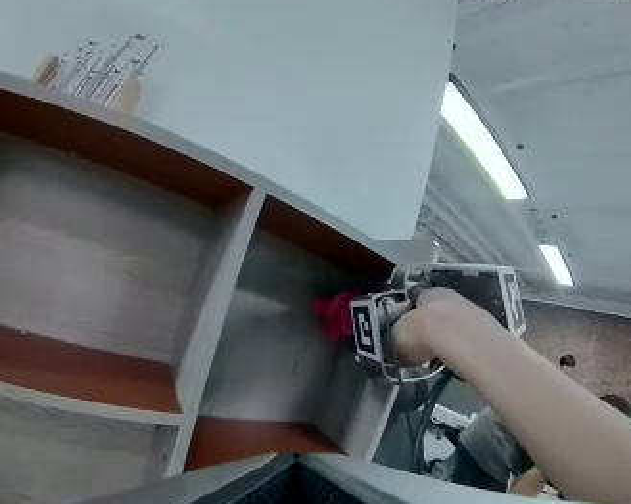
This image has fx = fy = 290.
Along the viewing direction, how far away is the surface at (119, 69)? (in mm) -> About 246 mm.
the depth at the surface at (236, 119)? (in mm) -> About 376 mm.
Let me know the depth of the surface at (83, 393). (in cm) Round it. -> About 17 cm.
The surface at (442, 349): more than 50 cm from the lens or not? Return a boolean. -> False
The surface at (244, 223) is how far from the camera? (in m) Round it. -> About 0.24 m.
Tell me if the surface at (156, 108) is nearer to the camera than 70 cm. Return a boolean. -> True
